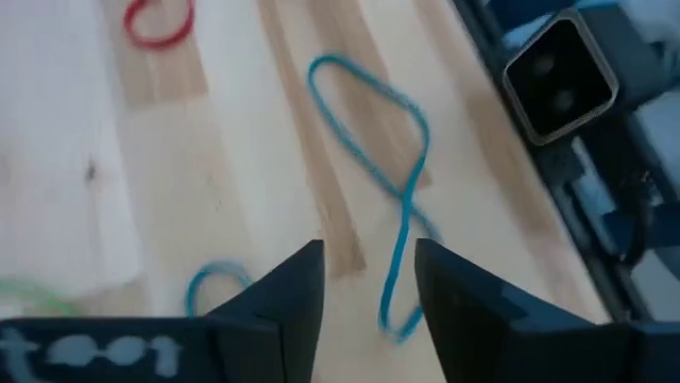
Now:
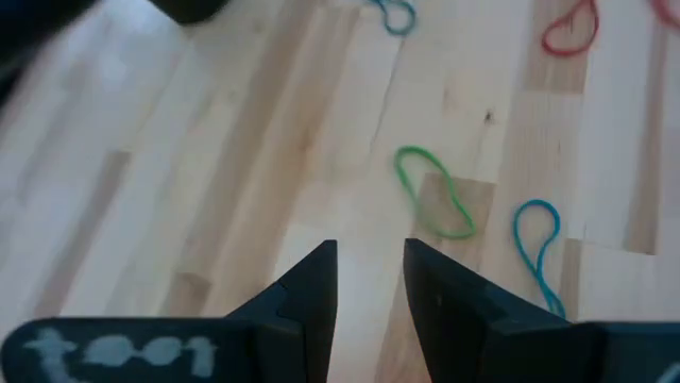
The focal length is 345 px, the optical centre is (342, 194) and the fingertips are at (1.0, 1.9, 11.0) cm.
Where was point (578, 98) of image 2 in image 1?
[205, 100]
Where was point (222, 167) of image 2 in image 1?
out of view
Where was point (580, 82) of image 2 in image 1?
[200, 78]
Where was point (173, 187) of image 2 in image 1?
out of view
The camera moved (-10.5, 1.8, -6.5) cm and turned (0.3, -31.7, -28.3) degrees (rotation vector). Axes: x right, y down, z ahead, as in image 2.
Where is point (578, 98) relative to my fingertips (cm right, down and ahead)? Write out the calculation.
Match in image 1: (205, 100)
Lens distortion: small
Without the rotation = (205, 100) rotated by (-0.3, 31.7, 28.3) degrees = (455, 98)
Disparity in x = 455 - 578 = -123 px
Pixels from centre = 455 - 342 = 113 px
Depth = (focal length · move right - pixels from centre · move ahead) / disparity = (345 · (-10.5) - 113 · (-6.5)) / (-123) = (-3622.5 - (-734.5)) / (-123) = -2888 / (-123) = 23.5 cm
Right of the camera ≈ 16.3 cm
Down from the camera ≈ -6.7 cm
From the fingertips = (right, down, depth) - fingertips = (16.3, -6.7, 23.5) - (1.0, 1.9, 11.0) = (15.3, -8.6, 12.5) cm
Would closing now pinch that exact spot? no
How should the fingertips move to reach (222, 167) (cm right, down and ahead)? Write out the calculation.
Match in image 1: out of view, so can't triangulate
Estimated depth ≈ 28.9 cm
Right of the camera = (x - centre x) · depth / focal length = (222 - 342) · 28.9 / 345 = -10.1 cm
Down from the camera = (y - centre y) · depth / focal length = (167 - 194) · 28.9 / 345 = -2.3 cm
From the fingertips = (right, down, depth) - fingertips = (-10.1, -2.3, 28.9) - (1.0, 1.9, 11.0) = (-11.1, -4.2, 17.9) cm
Would closing now pinch that exact spot? no
